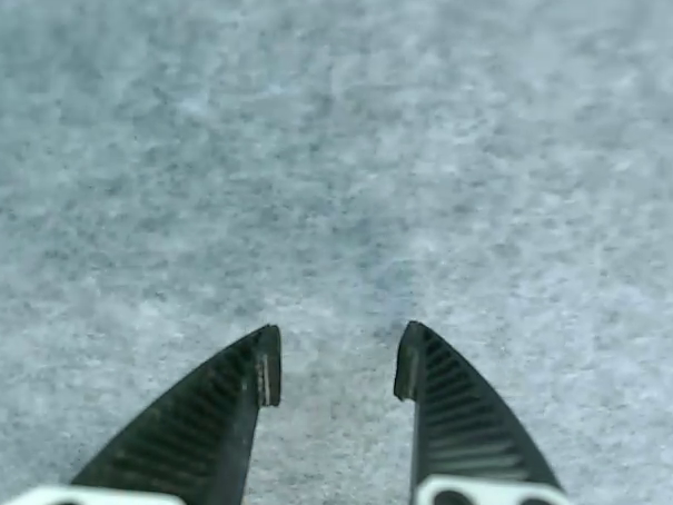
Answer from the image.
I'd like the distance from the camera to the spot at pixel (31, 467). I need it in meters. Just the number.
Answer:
0.167
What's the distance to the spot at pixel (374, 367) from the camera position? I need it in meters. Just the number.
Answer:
0.144
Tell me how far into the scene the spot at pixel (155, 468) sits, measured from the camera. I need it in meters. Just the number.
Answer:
0.082
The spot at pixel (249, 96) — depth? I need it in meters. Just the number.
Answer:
0.111
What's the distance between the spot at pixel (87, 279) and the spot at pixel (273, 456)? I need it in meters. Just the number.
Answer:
0.078
